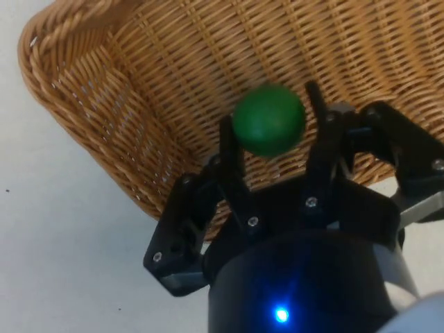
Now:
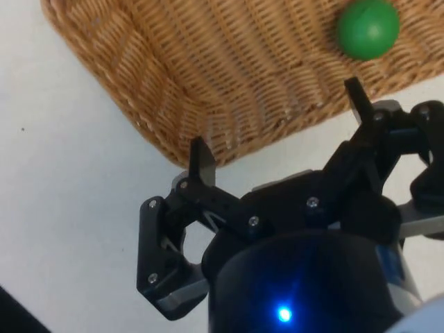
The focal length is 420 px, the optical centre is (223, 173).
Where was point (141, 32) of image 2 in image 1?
[140, 93]
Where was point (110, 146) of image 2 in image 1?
[105, 206]
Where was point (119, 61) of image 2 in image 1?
[116, 129]
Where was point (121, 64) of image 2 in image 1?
[117, 133]
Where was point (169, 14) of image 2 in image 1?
[172, 73]
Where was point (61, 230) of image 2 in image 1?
[52, 291]
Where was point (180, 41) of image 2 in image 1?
[184, 101]
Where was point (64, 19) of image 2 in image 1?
[50, 90]
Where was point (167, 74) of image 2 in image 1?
[170, 135]
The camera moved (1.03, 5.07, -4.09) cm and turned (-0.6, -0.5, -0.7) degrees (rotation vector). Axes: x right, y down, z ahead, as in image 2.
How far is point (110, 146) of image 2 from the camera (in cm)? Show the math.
Match in image 1: (105, 206)
Lens distortion: small
Corrected for the turn = (105, 206) rotated by (0.6, 0.5, 0.7) degrees = (109, 200)
Disparity in y = 200 − 146 = 54 px
Pixels from centre = 200 − 173 = 27 px
Depth = (focal length × move down − pixels from centre × move ahead) ÷ disparity = (420 × 5.07 − 27 × (-4.09)) ÷ 54 = (2129.4 − (-110.43)) ÷ 54 = 2239.83 ÷ 54 = 41.5 cm
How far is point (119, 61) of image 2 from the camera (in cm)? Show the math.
Match in image 1: (116, 129)
Lens distortion: small
Corrected for the turn = (116, 129) rotated by (0.6, 0.5, 0.7) degrees = (120, 123)
Disparity in y = 123 − 61 = 62 px
Pixels from centre = 123 − 173 = -50 px
Depth = (focal length × move down − pixels from centre × move ahead) ÷ disparity = (420 × 5.07 − (-50) × (-4.09)) ÷ 62 = (2129.4 − 204.5) ÷ 62 = 1924.9 ÷ 62 = 31.0 cm
